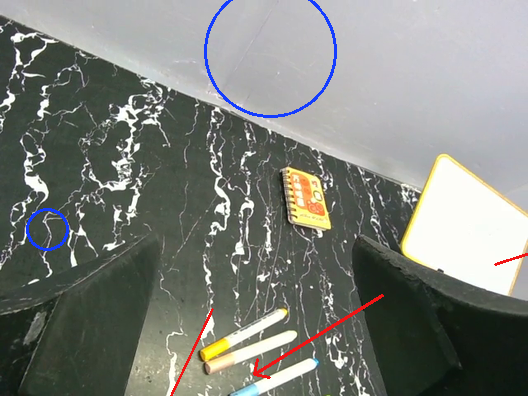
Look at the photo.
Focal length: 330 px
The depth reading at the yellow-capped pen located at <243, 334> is 36.9 cm.
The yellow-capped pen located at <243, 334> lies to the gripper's left.
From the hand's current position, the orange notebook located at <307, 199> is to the right.
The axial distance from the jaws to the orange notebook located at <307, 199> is 26.6 cm.
